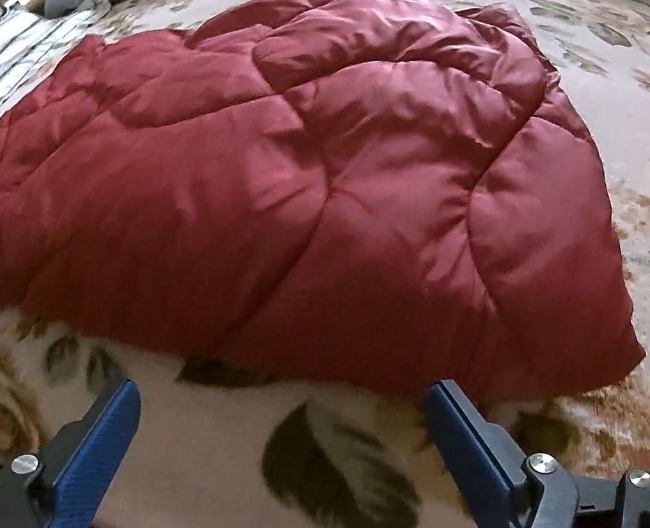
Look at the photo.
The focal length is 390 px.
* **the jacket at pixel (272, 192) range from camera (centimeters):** 14.3
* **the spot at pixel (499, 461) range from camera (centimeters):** 7.2
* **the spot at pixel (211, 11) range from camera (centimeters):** 55.5
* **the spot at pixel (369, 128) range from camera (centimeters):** 15.8
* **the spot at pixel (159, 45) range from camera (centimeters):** 25.7
